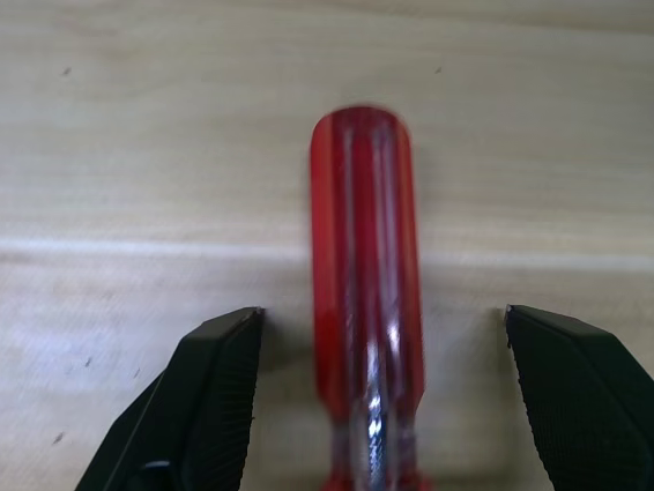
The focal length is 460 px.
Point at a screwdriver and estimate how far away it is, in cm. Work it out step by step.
Pixel: (368, 347)
Endpoints: (313, 332), (420, 328)
Apparent size = sqrt((420 - 313)^2 + (332 - 328)^2) = 107 px
Actual size: about 2.2 cm
Depth = focal length * actual size / apparent size = 460 * 2.2 / 107 = 9.5 cm
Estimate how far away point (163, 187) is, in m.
0.107
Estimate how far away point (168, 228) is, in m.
0.106
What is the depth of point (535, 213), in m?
0.109
